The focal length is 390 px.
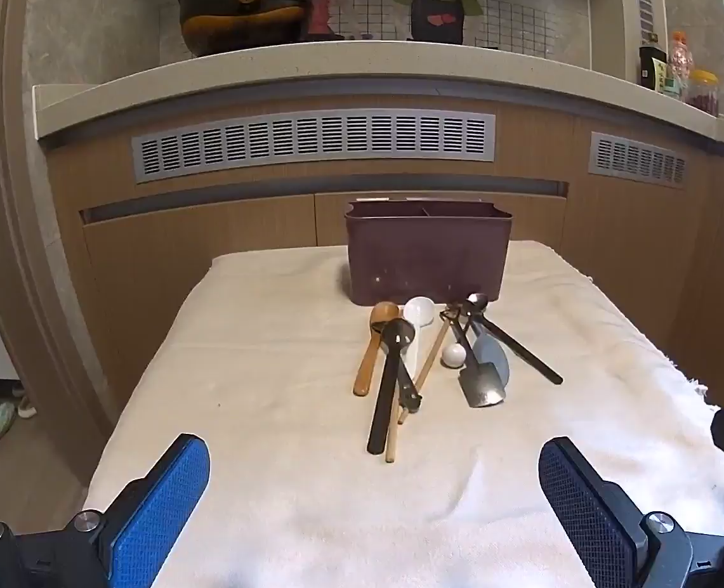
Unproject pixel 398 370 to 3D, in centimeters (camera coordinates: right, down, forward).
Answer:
(3.1, 6.5, 32.7)

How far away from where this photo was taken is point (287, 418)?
28.5cm

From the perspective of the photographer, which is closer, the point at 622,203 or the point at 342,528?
the point at 342,528

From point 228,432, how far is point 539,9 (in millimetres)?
1375

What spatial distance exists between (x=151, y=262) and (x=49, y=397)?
36.8cm

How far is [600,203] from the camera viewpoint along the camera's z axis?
62.2cm

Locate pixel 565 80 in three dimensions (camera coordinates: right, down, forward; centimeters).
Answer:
(32.6, -35.6, 50.4)

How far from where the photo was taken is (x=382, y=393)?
302 mm

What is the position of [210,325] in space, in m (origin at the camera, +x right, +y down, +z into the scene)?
(-0.171, 0.034, 0.415)

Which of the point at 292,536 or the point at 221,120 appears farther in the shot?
the point at 221,120

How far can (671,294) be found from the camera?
0.716 metres

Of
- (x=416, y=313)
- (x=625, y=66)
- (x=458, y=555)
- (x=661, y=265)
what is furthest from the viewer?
(x=625, y=66)

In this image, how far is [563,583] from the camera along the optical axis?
0.148 metres

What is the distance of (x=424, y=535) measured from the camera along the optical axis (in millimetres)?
191

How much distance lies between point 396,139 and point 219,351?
0.405 meters

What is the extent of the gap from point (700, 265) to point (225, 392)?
3.203 ft

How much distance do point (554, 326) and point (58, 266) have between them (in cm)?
80.7

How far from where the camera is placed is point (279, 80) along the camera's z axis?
1.656 ft

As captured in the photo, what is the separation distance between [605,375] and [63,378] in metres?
0.849

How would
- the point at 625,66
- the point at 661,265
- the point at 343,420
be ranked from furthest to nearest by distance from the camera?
the point at 625,66, the point at 661,265, the point at 343,420

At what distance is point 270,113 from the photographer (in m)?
0.539

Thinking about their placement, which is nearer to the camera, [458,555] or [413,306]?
[458,555]

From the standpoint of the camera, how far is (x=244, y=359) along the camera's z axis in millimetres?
356
